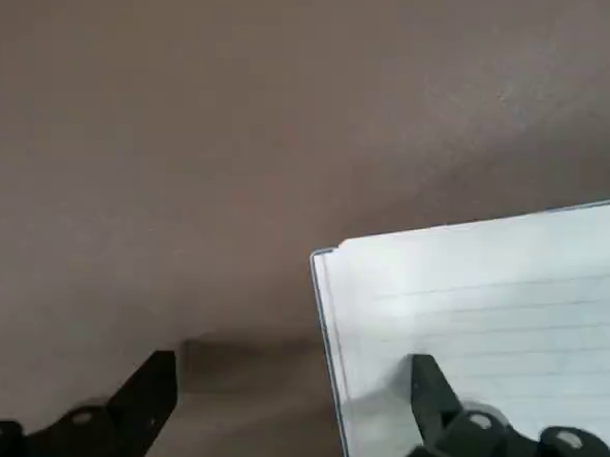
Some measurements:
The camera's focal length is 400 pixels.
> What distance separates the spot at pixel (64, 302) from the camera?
Depth: 16.0 cm.
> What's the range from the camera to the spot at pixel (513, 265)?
The depth is 13.7 cm.
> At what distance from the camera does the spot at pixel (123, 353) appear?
15.7 cm.
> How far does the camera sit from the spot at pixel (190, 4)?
Around 15.3 cm.
